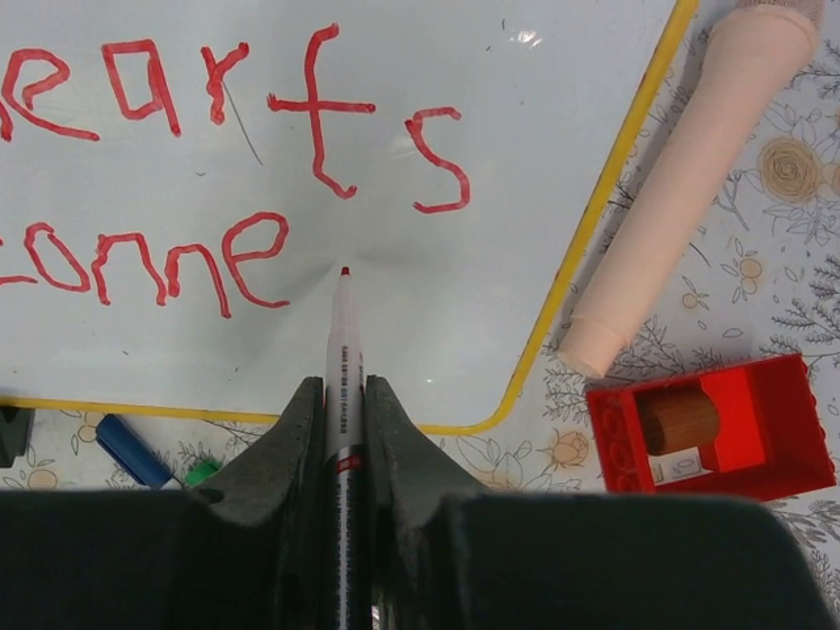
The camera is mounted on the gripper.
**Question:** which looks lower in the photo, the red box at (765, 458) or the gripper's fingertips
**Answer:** The red box at (765, 458).

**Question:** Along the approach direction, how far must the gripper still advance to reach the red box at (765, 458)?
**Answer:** 44 mm.

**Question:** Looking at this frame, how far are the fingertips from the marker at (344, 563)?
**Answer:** 63 mm.

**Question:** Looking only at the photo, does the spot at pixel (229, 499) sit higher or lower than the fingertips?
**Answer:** Lower.

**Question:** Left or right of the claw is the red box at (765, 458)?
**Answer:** Right.

